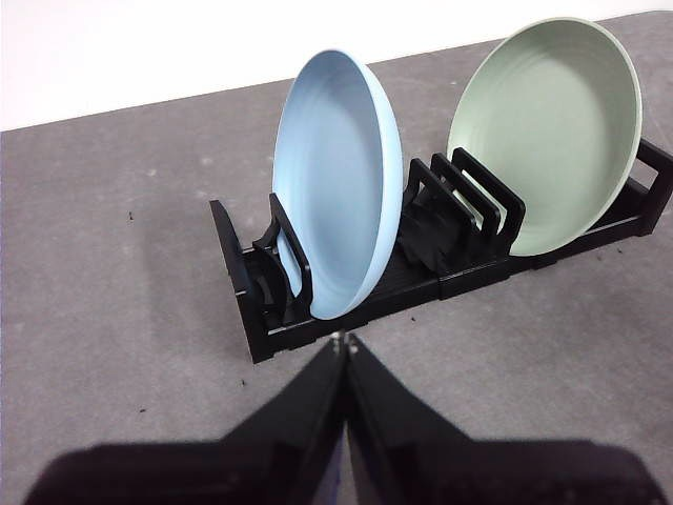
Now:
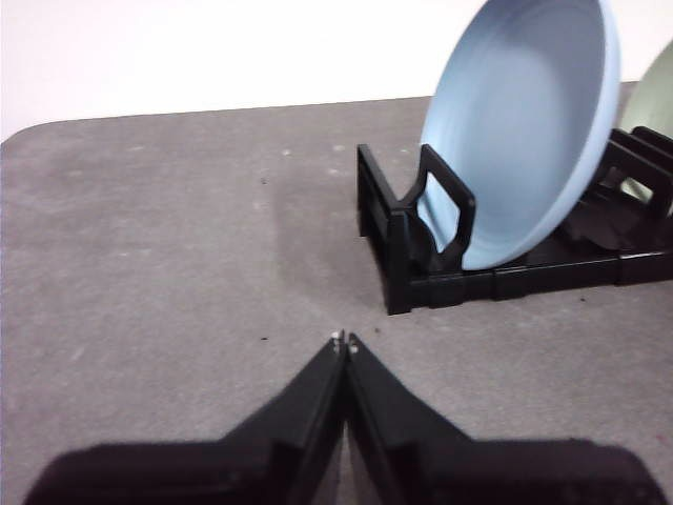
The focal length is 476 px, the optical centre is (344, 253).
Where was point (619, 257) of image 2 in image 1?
[439, 279]
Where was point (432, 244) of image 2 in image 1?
[287, 289]
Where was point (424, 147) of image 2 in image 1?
[272, 196]
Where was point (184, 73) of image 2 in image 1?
[29, 84]
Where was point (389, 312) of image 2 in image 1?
[254, 361]
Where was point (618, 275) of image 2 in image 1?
[440, 292]
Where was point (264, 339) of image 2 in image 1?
[143, 411]
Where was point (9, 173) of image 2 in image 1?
out of view
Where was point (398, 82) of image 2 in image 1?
[262, 66]
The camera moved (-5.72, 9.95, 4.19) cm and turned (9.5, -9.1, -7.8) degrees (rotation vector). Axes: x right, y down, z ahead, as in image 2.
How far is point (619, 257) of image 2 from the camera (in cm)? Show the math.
Same point in image 1: (439, 279)
Lens distortion: small
Corrected for the turn = (439, 279) rotated by (-9.5, 9.1, 7.8) degrees = (514, 382)
Shift in y = 382 - 257 = 125 px
Pixels from centre = 382 - 253 = 129 px
Depth = (focal length · move down - pixels from centre · move ahead) / shift = (476 · 9.95 - 129 · 4.19) / 125 = (4736.2 - 540.51) / 125 = 4195.69 / 125 = 33.6 cm
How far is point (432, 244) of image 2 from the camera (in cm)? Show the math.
Same point in image 1: (287, 289)
Lens distortion: small
Corrected for the turn = (287, 289) rotated by (-9.5, 9.1, 7.8) degrees = (352, 366)
Shift in y = 366 - 244 = 122 px
Pixels from centre = 366 - 253 = 113 px
Depth = (focal length · move down - pixels from centre · move ahead) / shift = (476 · 9.95 - 113 · 4.19) / 122 = (4736.2 - 473.47) / 122 = 4262.73 / 122 = 34.9 cm
